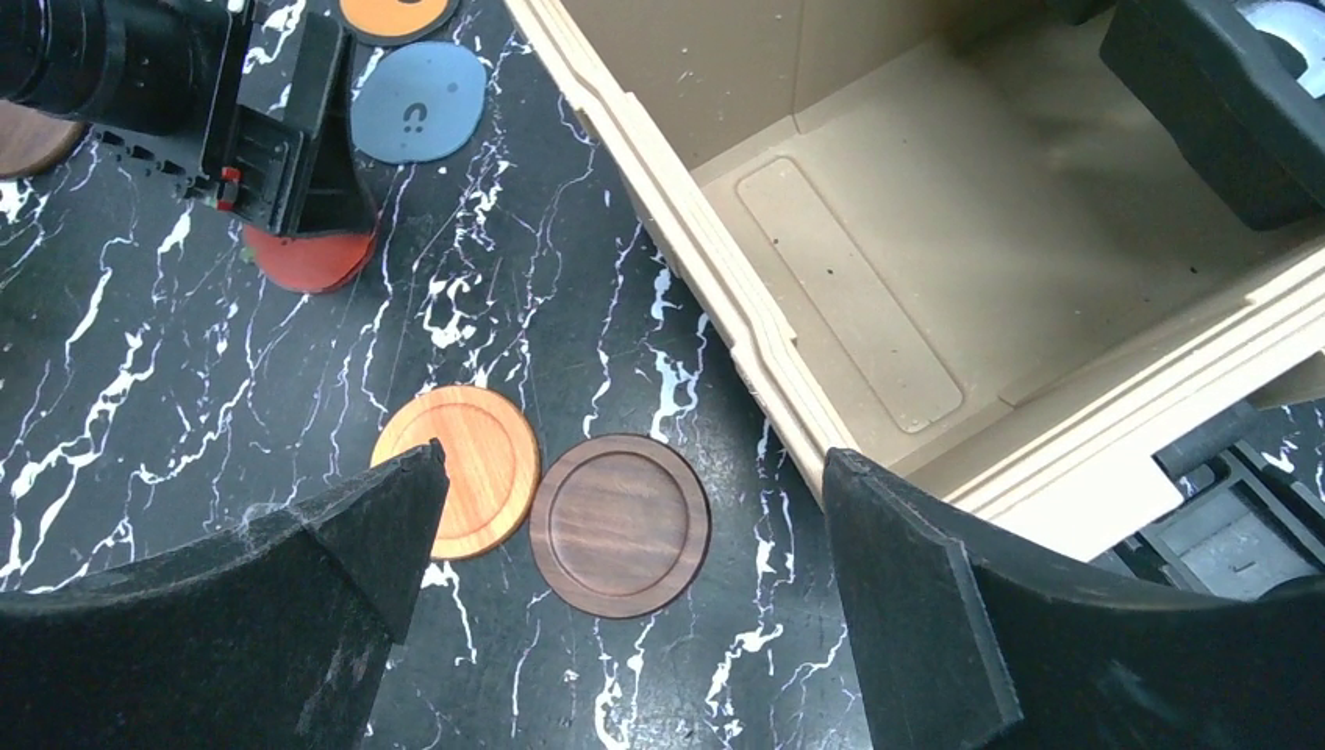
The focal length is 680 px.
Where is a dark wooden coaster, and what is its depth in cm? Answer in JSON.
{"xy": [619, 516], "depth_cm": 33.3}
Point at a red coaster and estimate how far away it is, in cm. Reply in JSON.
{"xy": [310, 266], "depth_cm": 39.0}
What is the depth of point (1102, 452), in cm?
16.0
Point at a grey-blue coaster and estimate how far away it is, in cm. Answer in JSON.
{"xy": [416, 113], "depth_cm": 41.0}
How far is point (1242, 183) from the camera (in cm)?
20.6
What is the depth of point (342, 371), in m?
0.375
